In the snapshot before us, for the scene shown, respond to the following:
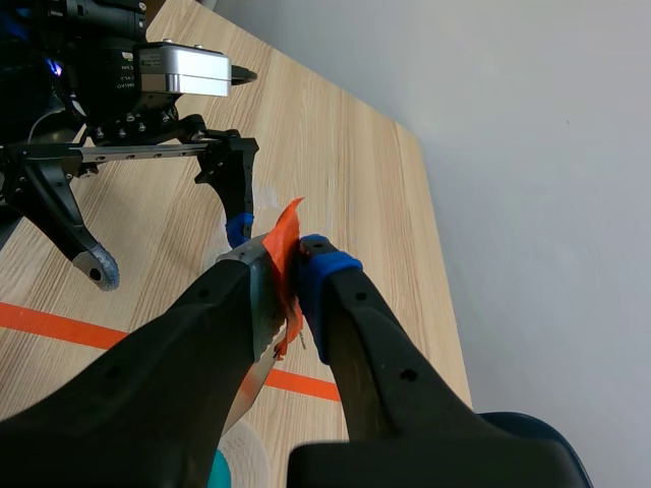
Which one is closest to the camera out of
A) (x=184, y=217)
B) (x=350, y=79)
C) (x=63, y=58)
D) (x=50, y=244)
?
(x=63, y=58)

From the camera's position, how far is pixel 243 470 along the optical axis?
368mm

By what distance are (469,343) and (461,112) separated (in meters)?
0.648

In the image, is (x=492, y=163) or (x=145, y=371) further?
(x=492, y=163)

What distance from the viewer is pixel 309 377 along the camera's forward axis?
457mm

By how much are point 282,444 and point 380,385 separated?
38.6 cm

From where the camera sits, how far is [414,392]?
0.063 metres

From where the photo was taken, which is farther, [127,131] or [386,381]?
[127,131]

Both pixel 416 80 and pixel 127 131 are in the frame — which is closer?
pixel 127 131

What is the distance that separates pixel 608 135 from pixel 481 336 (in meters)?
0.600

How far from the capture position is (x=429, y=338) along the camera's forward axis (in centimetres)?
60.7

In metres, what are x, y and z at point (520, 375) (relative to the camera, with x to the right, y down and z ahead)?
(0.528, 0.375, 1.105)

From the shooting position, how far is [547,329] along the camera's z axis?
100.2 centimetres

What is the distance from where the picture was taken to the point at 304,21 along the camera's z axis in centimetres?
97.9

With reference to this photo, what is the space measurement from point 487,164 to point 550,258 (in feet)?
0.877

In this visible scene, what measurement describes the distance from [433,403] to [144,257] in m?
0.424

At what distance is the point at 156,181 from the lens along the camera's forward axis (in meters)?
0.485

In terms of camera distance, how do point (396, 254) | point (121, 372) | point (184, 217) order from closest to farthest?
point (121, 372)
point (184, 217)
point (396, 254)

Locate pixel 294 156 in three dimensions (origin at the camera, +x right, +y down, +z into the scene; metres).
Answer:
(-0.061, -0.142, 0.664)

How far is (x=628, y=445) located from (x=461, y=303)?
55.2 centimetres

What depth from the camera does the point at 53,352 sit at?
334 millimetres

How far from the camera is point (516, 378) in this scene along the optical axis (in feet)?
3.668

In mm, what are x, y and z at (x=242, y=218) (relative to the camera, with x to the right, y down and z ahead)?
(-69, -18, 310)
